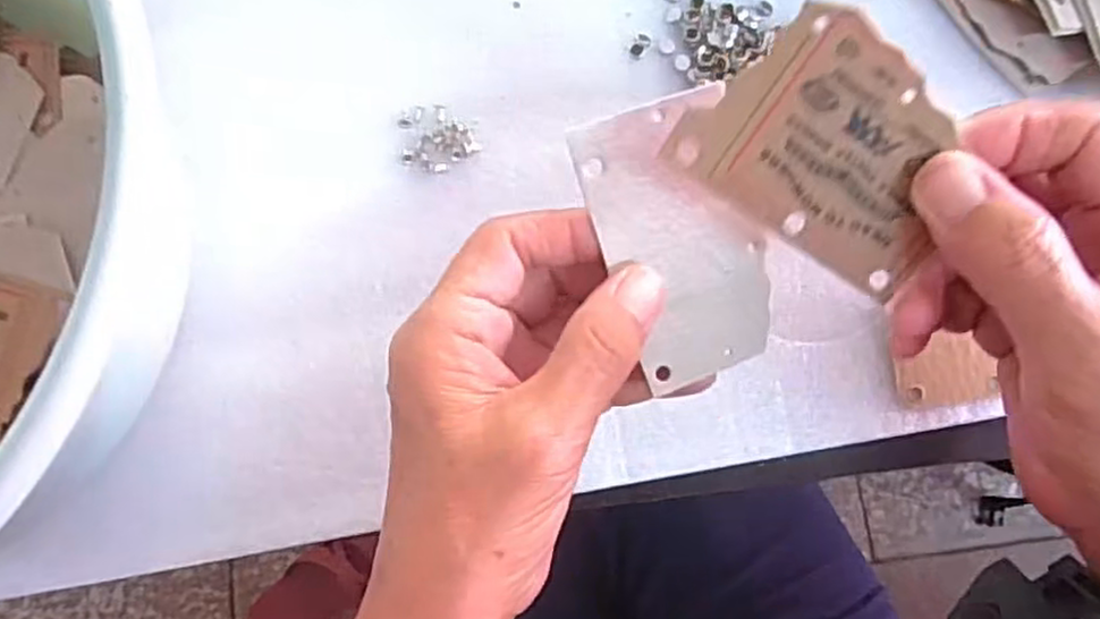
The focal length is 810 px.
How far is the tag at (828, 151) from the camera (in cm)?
21.7
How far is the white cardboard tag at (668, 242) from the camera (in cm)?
25.1
